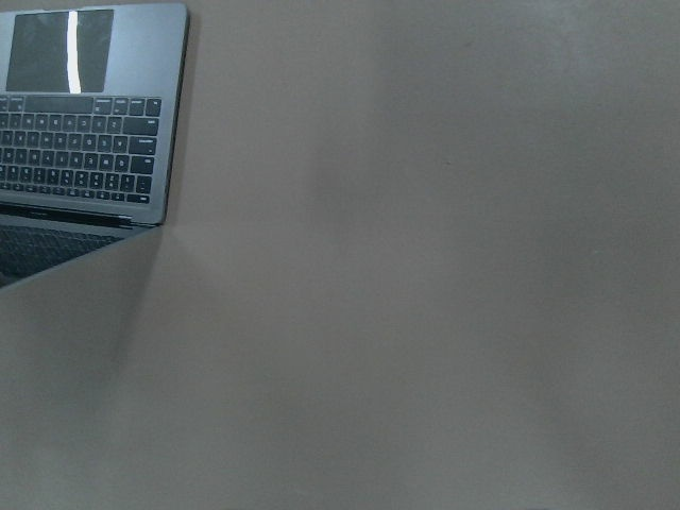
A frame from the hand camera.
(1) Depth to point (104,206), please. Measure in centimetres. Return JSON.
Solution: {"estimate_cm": 48.4}
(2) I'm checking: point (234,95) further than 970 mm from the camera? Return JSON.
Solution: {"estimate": false}
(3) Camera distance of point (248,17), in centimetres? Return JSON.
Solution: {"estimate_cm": 45.0}
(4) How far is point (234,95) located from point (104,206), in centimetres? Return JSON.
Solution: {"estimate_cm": 17.0}
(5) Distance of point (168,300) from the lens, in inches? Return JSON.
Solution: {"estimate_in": 18.4}
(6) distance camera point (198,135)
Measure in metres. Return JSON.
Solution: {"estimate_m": 0.463}
